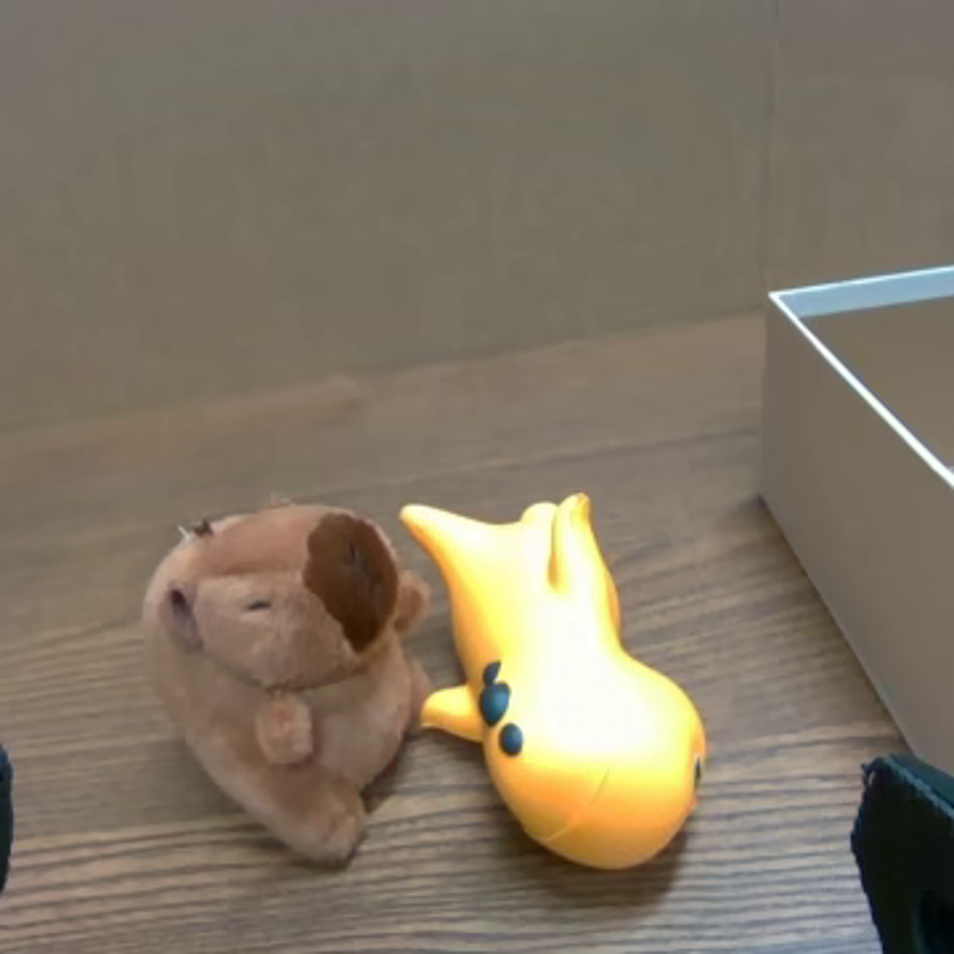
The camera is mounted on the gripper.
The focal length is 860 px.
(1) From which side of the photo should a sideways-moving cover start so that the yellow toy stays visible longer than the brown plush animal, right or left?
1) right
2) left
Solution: 2) left
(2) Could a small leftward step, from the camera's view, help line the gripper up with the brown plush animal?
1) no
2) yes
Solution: 2) yes
